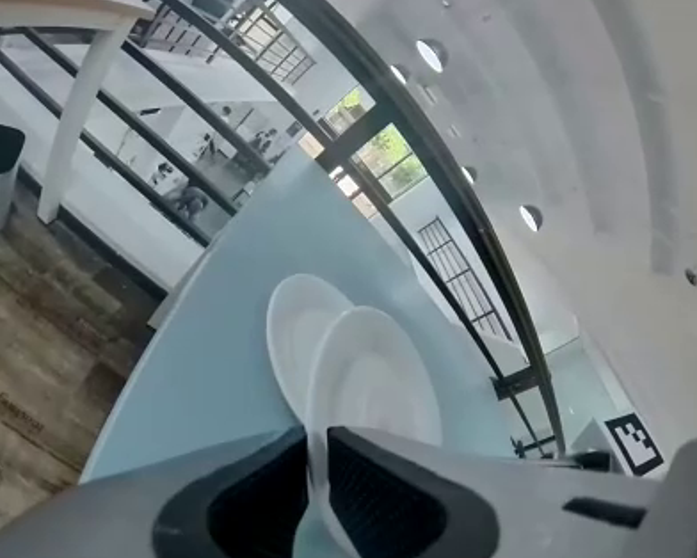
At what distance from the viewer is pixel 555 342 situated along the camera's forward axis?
4599mm

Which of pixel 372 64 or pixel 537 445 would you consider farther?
pixel 537 445

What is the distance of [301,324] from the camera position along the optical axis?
20.7 cm

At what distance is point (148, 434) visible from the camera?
0.083 m

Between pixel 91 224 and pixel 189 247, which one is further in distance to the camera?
pixel 189 247

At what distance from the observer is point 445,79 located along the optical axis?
4861mm

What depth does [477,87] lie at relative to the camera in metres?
4.471

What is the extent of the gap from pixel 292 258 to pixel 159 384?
6.91 inches

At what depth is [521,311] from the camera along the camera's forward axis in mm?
982

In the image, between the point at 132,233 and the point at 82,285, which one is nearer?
the point at 82,285

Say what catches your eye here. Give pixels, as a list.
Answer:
- held plate (379, 381)

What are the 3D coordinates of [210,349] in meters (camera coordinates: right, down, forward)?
(-0.075, 0.039, 0.133)

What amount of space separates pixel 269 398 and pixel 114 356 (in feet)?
2.607

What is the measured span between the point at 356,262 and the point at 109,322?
78.9 centimetres

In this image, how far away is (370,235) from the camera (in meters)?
0.568

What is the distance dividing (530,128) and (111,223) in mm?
5828

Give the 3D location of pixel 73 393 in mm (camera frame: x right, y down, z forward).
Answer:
(-707, 294, 452)

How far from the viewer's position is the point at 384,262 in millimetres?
545
